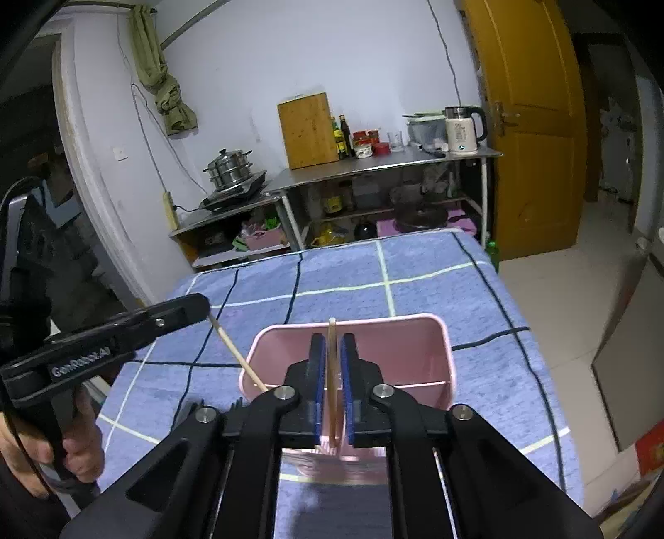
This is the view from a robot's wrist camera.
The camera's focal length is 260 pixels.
Q1. Where in the image can you see the pink divided utensil bin?
A1. (419, 353)

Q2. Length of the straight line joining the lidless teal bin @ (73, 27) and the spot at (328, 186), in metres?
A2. Not in this picture.

